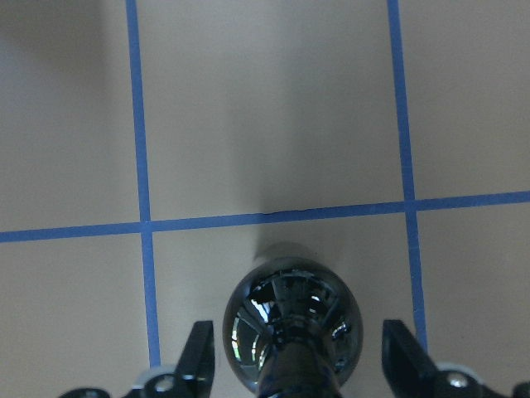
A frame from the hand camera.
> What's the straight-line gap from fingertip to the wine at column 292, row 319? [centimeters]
About 2.6 cm
